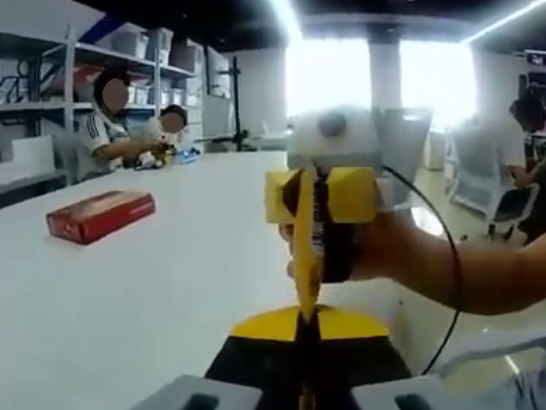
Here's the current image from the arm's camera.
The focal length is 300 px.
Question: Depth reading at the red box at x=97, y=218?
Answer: Approximately 1.8 feet.

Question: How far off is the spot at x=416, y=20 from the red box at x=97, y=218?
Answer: Approximately 16.9 feet.

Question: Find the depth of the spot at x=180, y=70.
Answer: Approximately 12.9 feet.

